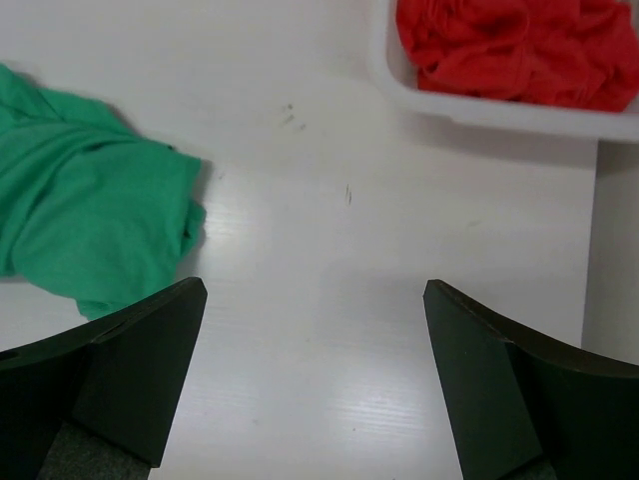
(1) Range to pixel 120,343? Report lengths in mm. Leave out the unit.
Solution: 90
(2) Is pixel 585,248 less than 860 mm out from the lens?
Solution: Yes.
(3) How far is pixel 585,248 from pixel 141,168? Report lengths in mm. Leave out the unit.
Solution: 411
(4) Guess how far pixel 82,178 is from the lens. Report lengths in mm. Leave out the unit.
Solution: 337
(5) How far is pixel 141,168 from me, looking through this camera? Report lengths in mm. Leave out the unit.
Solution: 338
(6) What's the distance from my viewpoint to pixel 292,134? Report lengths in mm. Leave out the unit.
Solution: 361
